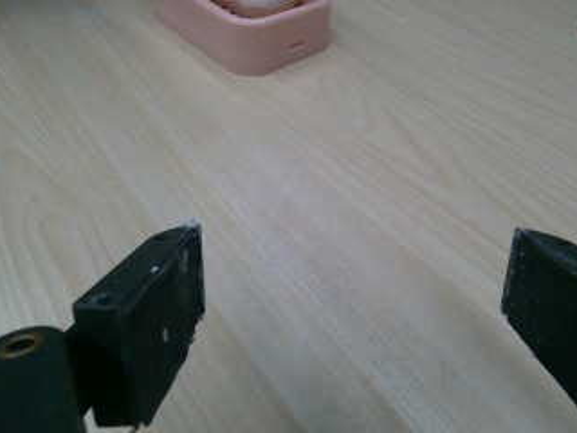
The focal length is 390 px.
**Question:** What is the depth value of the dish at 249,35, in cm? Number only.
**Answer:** 23.4

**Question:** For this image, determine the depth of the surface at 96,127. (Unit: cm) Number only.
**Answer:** 21.1

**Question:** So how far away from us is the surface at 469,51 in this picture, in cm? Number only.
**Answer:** 28.8

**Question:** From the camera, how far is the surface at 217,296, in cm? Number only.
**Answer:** 15.3

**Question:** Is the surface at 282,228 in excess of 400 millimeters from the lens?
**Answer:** No.

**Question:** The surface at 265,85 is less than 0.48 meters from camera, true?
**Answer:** Yes.

